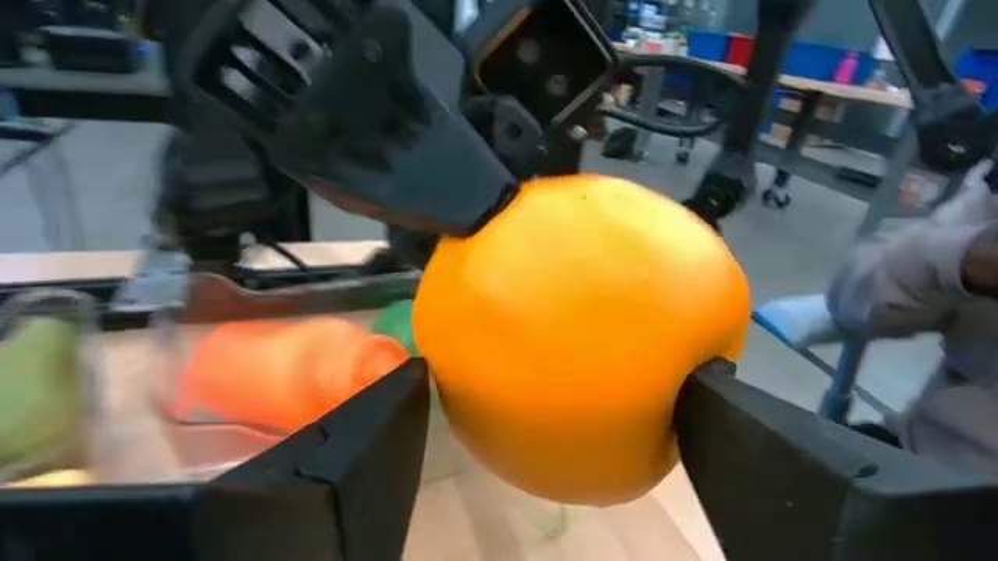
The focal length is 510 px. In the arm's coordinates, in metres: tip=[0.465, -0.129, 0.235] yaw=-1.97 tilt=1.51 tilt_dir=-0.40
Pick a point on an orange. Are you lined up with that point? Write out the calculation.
Orange: at (580, 337)
Spot straight below the gripper: (549, 373)
Error right in the image: about 0.003 m
Error up in the image: about -0.012 m (as if seen from straight overhead; perspective puts the point's pixel above the landing spot)
Image right, in the arm's axes = (cos(yaw), sin(yaw)) = (cos(-1.97), sin(-1.97)) = (-0.389, -0.921)
Image up, in the arm's axes = (-sin(yaw), cos(yaw)) = (0.921, -0.389)
Move = error right * image right + error up * image up = 0.003 * (-0.389, -0.921) + (-0.012) * (0.921, -0.389) = (-0.012, 0.002) m
Goal = tip + move = (0.465, -0.129) + (-0.012, 0.002) = (0.453, -0.127) m
Length of the move = sqrt((-0.012)^2 + 0.002^2) = 0.012 m
Lined up (within 0.02 m)? 0.012 < 0.02, so yes
